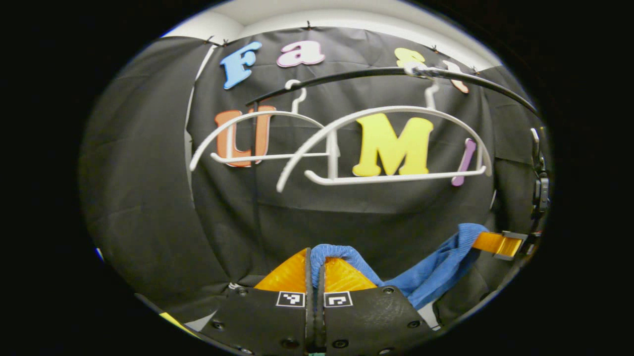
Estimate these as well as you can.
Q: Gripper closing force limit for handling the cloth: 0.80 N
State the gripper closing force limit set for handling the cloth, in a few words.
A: 0.80 N
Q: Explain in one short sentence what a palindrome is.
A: A palindrome is a word or phrase that reads the same forwards and backwards.
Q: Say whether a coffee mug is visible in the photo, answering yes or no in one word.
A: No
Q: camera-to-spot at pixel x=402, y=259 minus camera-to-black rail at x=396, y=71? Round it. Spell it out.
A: Fifty-two centimetres
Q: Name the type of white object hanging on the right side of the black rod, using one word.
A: Hanger
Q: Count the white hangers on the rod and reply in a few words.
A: Two hangers
